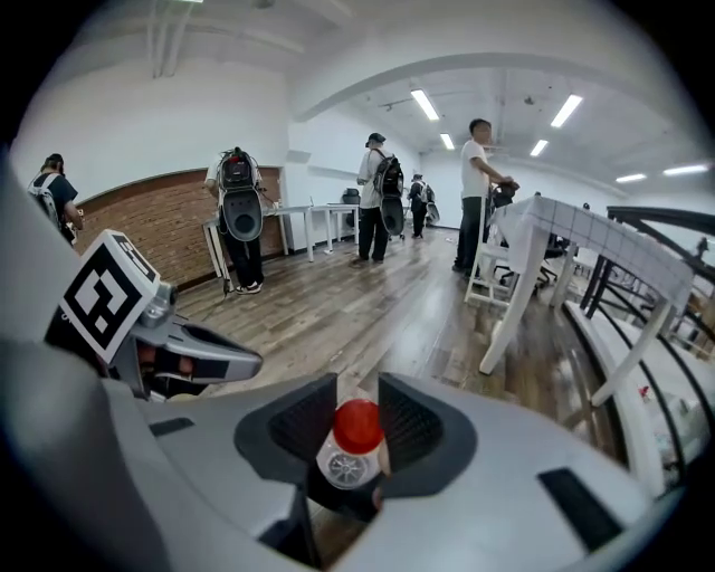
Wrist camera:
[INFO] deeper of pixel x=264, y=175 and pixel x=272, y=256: pixel x=272, y=256
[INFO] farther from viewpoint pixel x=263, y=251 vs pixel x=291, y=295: pixel x=263, y=251
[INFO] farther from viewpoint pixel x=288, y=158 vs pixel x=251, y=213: pixel x=288, y=158
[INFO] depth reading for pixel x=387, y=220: 6.2 ft
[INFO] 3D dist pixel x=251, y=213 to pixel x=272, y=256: 4.8 ft
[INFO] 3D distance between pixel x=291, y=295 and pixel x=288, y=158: 7.0 ft
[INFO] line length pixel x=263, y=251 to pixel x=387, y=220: 6.2 ft
